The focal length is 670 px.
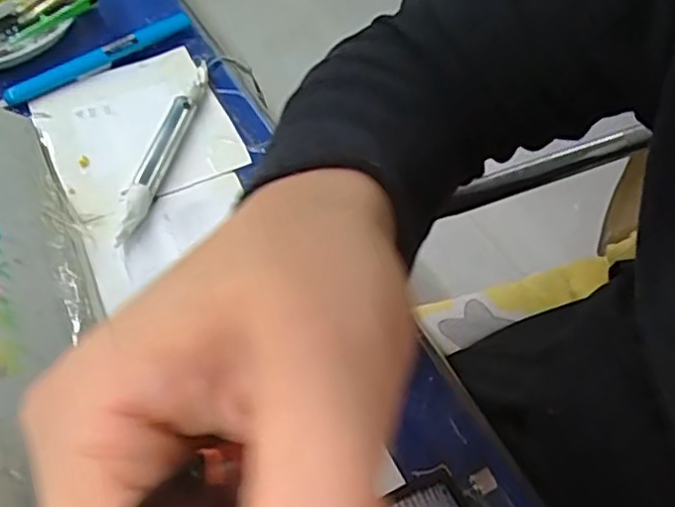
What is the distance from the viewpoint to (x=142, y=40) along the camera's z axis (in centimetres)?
48.2

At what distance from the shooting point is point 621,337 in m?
0.430

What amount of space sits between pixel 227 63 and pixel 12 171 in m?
0.171

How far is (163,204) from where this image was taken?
0.393m

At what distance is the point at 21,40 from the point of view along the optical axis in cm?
47.2

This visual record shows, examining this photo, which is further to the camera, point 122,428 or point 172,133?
point 172,133

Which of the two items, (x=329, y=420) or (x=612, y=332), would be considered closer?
(x=329, y=420)

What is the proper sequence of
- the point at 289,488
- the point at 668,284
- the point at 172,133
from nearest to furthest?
1. the point at 289,488
2. the point at 668,284
3. the point at 172,133

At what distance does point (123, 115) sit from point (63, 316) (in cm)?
17.9

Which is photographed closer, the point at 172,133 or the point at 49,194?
the point at 49,194

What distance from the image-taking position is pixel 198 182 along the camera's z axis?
15.98 inches

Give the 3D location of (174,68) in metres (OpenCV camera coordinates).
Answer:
(-0.114, -0.129, 0.471)

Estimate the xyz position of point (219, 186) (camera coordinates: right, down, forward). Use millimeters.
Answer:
(-71, -41, 406)

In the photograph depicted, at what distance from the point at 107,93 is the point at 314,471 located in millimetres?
410

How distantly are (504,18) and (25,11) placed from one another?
1.234 ft

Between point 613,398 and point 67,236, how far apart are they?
0.334m

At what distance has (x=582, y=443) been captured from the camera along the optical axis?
16.50 inches

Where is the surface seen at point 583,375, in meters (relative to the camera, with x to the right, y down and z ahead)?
(0.161, 0.080, 0.440)

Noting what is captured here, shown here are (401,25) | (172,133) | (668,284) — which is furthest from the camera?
(172,133)

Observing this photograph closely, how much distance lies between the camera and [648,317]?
11.56 inches

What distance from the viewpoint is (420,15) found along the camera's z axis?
0.331 m

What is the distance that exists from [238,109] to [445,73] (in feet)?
0.649

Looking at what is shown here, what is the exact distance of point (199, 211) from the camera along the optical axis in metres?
0.398
